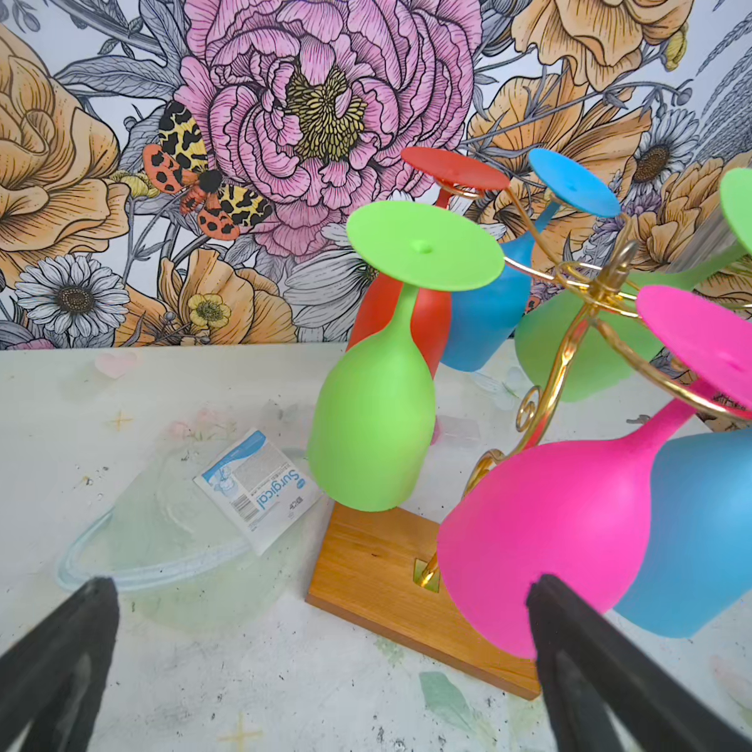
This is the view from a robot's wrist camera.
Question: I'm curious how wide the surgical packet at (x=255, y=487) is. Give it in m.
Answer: 0.11 m

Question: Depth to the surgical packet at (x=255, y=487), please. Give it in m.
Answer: 0.47 m

